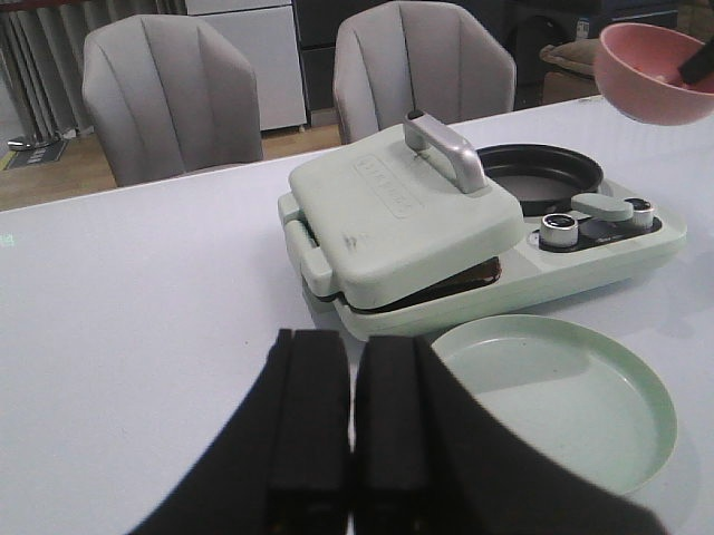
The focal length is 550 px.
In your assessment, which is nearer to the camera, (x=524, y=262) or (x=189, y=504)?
(x=189, y=504)

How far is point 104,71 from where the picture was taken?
4.981 ft

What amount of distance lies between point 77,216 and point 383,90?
0.868 metres

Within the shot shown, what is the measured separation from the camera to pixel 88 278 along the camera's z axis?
0.650m

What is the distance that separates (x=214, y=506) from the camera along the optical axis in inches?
2.56

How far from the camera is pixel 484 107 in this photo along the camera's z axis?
144.2 centimetres

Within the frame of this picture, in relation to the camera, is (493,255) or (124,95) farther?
(124,95)

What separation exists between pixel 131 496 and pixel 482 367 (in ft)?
0.923

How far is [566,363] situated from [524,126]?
0.626 m

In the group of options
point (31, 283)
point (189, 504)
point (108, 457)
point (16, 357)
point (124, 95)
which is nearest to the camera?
point (189, 504)

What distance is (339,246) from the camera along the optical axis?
0.469 metres

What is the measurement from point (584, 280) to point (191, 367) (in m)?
0.364

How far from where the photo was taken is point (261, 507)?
0.065m

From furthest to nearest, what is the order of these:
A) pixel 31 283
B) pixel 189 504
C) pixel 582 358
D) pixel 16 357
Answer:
pixel 31 283
pixel 16 357
pixel 582 358
pixel 189 504

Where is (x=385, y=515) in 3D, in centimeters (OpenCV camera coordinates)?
(0.4, 3.9, 7.9)

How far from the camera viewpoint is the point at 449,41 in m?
1.436

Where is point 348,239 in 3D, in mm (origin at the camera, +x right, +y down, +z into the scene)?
(-8, -3, 473)

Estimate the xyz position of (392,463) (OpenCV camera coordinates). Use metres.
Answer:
(0.005, 0.032, 0.081)

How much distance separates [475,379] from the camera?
0.447 metres

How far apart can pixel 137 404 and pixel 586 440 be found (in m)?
0.353

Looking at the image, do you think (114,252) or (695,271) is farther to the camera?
(114,252)

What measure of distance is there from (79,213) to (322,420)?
2.727 feet

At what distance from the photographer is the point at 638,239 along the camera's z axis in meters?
0.510
